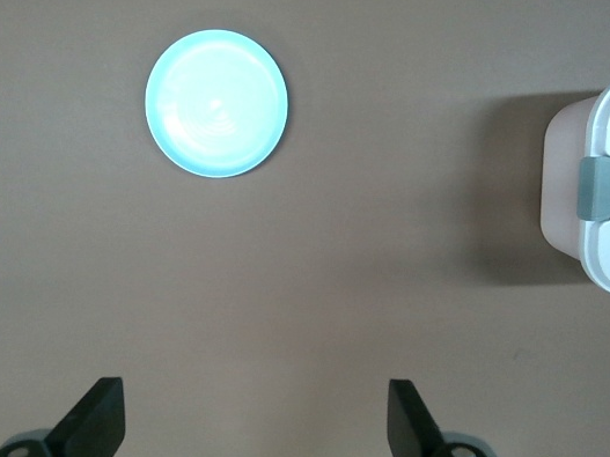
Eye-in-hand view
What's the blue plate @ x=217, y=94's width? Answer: 18.5 centimeters
